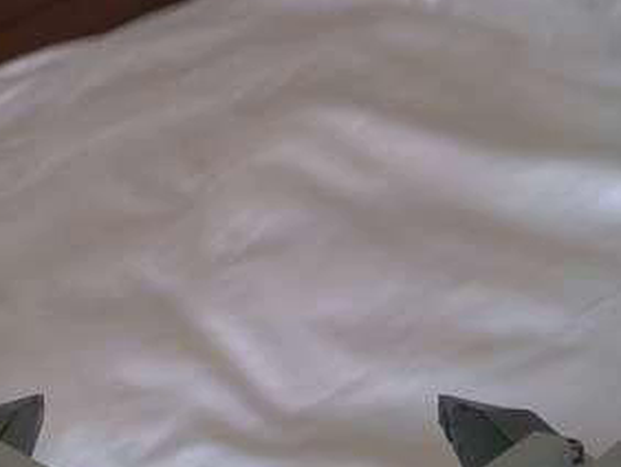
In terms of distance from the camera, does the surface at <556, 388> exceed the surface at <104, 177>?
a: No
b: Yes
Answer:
a: No
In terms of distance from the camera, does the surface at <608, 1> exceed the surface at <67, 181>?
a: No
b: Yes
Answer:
a: No
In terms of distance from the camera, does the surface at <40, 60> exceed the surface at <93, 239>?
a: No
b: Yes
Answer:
b: Yes
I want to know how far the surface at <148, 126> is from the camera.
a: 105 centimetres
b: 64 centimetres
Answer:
a: 105 centimetres
